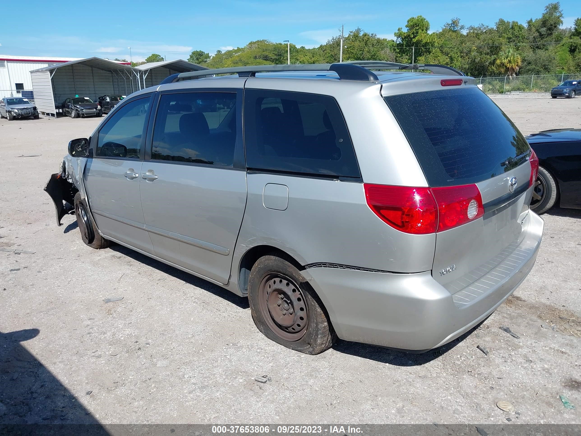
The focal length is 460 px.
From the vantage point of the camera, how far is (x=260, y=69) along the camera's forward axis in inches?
139

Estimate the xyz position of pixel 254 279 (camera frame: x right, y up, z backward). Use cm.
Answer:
(-27, -46, -344)

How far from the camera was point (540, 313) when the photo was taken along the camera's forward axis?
375 centimetres

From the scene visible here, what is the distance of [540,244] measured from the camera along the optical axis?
12.5 feet

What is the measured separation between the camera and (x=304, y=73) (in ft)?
11.2

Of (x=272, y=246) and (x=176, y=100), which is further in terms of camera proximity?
(x=176, y=100)

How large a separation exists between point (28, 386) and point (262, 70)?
2.74 meters

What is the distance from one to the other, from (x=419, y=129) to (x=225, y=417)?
6.64 feet

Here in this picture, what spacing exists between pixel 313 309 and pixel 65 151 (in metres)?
14.9

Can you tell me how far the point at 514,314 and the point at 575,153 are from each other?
3.11m

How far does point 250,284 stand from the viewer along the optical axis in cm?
349

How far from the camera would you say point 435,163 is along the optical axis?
259cm

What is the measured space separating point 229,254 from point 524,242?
7.19 ft

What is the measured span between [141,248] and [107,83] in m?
45.8

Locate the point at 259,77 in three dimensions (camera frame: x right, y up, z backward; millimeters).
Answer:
(-231, 1037, -3432)

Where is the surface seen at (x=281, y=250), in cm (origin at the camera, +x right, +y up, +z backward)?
(-6, -22, -314)

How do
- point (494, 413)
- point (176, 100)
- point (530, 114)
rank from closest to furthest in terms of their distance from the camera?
point (494, 413)
point (176, 100)
point (530, 114)

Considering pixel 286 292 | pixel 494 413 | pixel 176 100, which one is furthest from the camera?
pixel 176 100

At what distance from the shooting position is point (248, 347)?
3438 millimetres

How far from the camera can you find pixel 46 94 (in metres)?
37.3

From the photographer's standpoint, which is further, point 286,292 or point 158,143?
point 158,143

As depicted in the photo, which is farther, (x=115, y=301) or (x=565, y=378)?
(x=115, y=301)

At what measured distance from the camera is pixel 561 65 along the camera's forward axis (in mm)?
64250
